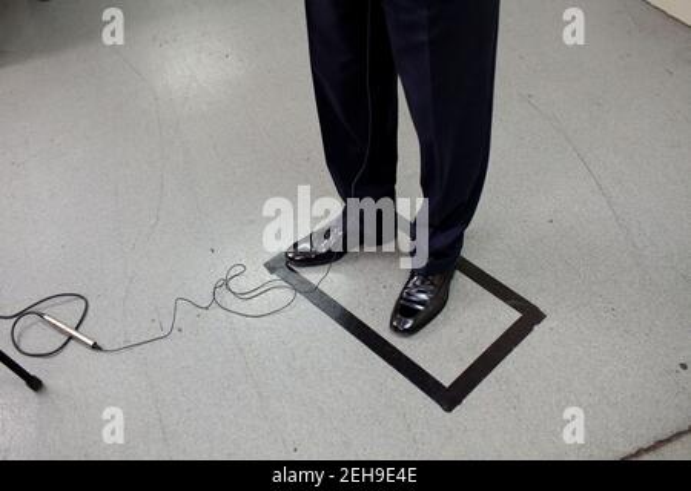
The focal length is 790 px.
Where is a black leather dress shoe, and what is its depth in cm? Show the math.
Location: (421, 301)
Edge pixels: (395, 330), (452, 270)
Size in pixels = √((452 - 395)² + (330 - 270)²) = 83 px
Real size ≈ 21.0 cm
Distance from the camera = focal length × real size / size in pixels = 790 × 21.0 / 83 = 199.9 cm
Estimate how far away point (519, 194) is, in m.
2.315
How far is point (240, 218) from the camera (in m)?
2.327
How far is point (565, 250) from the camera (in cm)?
216.0
